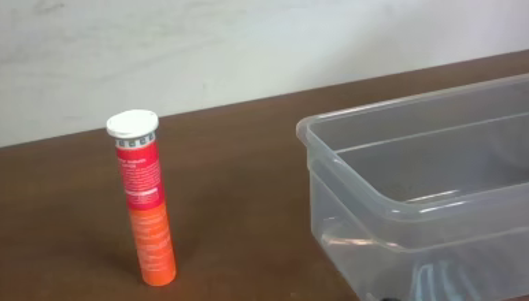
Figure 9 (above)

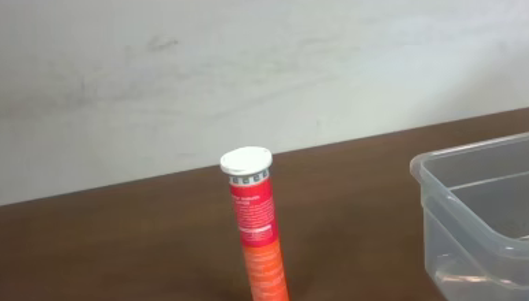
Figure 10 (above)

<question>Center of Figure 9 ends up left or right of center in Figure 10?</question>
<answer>right</answer>
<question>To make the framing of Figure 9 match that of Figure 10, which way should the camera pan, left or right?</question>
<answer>left</answer>
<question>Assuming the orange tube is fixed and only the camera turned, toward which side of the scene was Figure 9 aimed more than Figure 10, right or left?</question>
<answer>right</answer>
